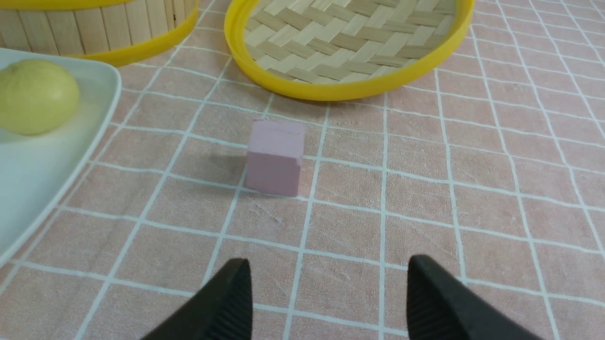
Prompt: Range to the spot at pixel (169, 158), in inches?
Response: 11.6

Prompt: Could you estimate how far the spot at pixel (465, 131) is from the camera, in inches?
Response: 13.9

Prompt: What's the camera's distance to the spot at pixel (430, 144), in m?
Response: 0.336

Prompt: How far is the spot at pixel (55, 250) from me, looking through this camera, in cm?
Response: 23.7

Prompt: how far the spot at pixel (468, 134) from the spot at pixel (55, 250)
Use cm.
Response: 30.2

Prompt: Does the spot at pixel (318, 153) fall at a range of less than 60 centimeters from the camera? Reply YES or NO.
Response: YES.

